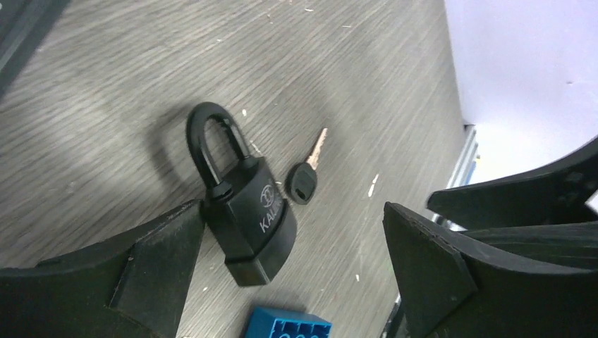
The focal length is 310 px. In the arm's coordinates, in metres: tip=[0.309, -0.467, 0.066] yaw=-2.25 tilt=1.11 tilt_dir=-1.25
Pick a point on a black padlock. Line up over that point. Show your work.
Black padlock: at (247, 216)
Going straight down, the gripper lands at: (265, 203)
Offset right in the picture ≈ -0.014 m
Offset up in the picture ≈ -0.005 m
Picture right, in the arm's axes = (cos(yaw), sin(yaw)) = (cos(-2.25), sin(-2.25)) = (-0.628, -0.778)
Picture up, in the arm's axes = (-sin(yaw), cos(yaw)) = (0.778, -0.628)
Move = offset right × picture right + offset up × picture up = -0.014 × (-0.628, -0.778) + (-0.005) × (0.778, -0.628) = (0.005, 0.014) m
Target = tip + move = (0.309, -0.467) + (0.005, 0.014) = (0.314, -0.453) m
Distance to move = √(0.005² + 0.014²) = 0.015 m
Lined up already (within 0.02 m)? 0.015 < 0.02, so yes
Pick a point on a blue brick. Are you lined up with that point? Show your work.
Blue brick: at (275, 323)
Going straight down, the gripper lands at: (265, 203)
Offset right in the picture ≈ 0.015 m
Offset up in the picture ≈ -0.074 m
Picture right, in the arm's axes = (cos(yaw), sin(yaw)) = (cos(-2.25), sin(-2.25)) = (-0.628, -0.778)
Picture up, in the arm's axes = (-sin(yaw), cos(yaw)) = (0.778, -0.628)
Move = offset right × picture right + offset up × picture up = 0.015 × (-0.628, -0.778) + (-0.074) × (0.778, -0.628) = (-0.067, 0.035) m
Target = tip + move = (0.309, -0.467) + (-0.067, 0.035) = (0.242, -0.432) m
Distance to move = √((-0.067)² + 0.035²) = 0.076 m
Lined up (within 0.02 m)? 0.076 ≥ 0.02, so no
